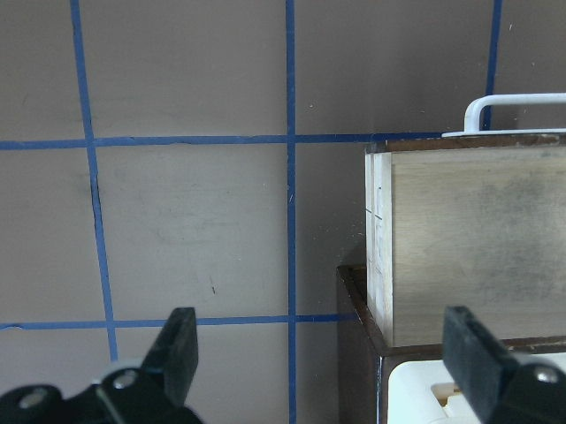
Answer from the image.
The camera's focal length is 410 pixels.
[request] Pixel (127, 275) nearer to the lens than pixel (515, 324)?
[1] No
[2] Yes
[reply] 1
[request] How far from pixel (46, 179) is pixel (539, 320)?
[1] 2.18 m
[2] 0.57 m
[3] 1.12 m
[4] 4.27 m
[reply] 2
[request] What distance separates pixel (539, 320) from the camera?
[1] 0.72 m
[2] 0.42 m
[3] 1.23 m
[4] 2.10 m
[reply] 2
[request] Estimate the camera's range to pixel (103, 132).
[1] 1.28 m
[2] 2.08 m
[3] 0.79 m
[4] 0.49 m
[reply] 4
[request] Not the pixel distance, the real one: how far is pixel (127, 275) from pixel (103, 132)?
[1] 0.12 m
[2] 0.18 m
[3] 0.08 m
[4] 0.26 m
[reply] 2
